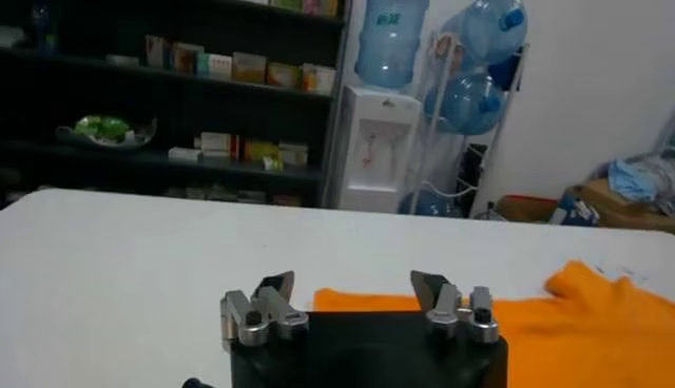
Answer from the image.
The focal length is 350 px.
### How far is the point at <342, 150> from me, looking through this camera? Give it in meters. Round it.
1.60 metres.

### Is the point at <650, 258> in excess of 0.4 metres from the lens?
Yes.

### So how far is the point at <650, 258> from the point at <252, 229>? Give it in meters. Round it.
0.68 metres.

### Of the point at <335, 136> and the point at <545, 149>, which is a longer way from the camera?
The point at <545, 149>.

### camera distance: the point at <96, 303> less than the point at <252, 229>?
Yes.

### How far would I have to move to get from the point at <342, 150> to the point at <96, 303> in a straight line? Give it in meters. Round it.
1.33 metres.

